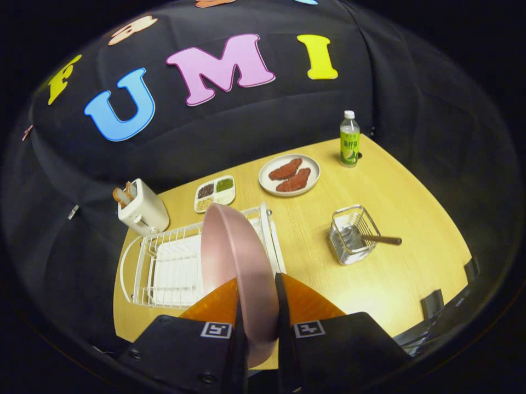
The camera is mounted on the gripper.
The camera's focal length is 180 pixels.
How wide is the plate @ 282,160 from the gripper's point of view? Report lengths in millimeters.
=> 199 millimeters
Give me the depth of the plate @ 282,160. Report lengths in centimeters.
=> 61.7 centimeters
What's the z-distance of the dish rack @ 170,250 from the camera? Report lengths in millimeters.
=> 469 millimeters
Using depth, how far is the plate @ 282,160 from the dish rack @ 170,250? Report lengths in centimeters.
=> 50.6 centimeters
